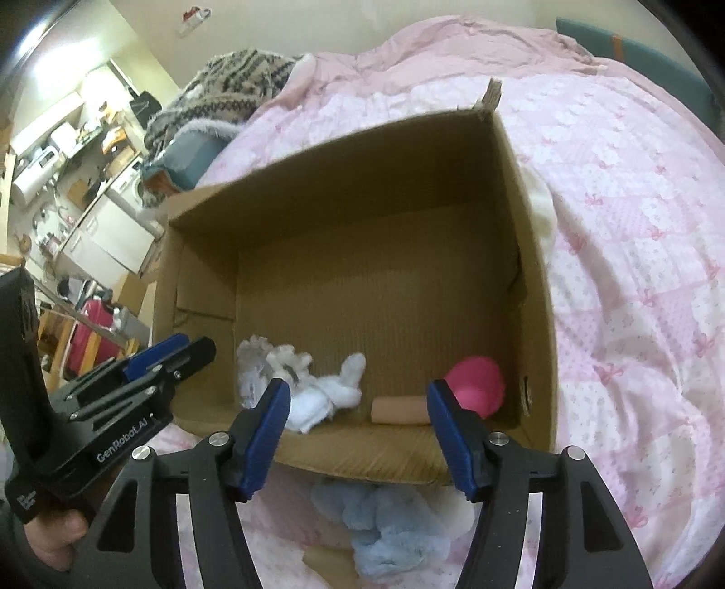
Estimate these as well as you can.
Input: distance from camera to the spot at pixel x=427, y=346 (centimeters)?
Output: 20.7 cm.
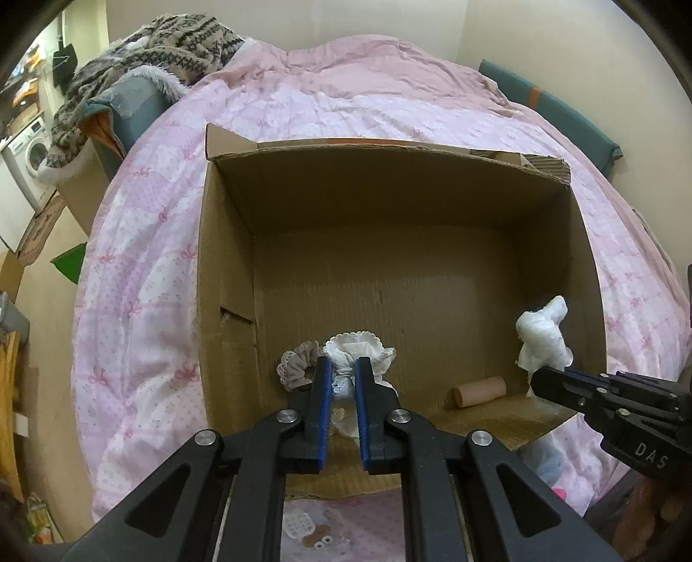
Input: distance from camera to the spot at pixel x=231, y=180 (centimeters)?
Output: 14.3 cm.
